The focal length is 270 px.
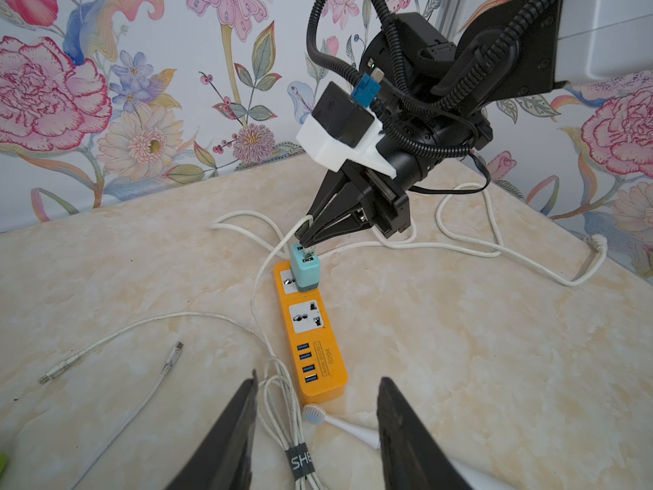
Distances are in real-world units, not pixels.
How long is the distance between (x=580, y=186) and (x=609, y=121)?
4.35 inches

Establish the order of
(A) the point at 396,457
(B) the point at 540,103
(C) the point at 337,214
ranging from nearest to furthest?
(A) the point at 396,457, (C) the point at 337,214, (B) the point at 540,103

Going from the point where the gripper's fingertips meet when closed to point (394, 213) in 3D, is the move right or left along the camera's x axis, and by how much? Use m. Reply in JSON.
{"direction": "right", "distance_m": 0.065}

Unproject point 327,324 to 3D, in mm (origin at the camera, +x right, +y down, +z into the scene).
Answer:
(1, 83, 309)

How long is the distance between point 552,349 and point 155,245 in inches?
21.80

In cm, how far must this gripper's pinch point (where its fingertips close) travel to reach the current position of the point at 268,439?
21.6

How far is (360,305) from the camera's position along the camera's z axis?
369mm

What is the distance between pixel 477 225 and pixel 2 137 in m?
0.722

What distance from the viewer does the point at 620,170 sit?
48.3 centimetres

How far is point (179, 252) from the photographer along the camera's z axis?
0.398 metres

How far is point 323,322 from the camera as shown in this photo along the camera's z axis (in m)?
0.311

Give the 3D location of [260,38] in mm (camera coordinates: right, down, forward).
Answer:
(-111, -323, 450)

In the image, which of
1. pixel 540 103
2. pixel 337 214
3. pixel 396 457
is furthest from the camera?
pixel 540 103

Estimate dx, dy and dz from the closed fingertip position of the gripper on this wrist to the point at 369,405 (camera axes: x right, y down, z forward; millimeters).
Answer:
(47, 108, 196)

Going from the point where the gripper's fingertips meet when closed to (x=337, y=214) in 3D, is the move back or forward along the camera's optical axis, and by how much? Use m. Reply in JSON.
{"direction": "forward", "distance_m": 0.158}

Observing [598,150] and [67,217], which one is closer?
[67,217]

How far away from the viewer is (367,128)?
0.192m

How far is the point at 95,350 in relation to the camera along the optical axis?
0.983ft

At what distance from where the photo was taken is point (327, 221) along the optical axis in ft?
0.851

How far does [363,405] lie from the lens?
0.292 meters

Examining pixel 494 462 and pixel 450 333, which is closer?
pixel 494 462

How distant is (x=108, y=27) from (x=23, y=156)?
0.687 feet

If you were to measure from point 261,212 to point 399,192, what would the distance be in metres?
0.289

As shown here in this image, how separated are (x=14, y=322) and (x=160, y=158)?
11.44 inches

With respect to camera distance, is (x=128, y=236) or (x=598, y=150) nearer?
(x=128, y=236)

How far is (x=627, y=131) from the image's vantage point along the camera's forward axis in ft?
1.516

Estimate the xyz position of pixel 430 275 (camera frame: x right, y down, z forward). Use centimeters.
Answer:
(15.4, 4.2, 41.4)
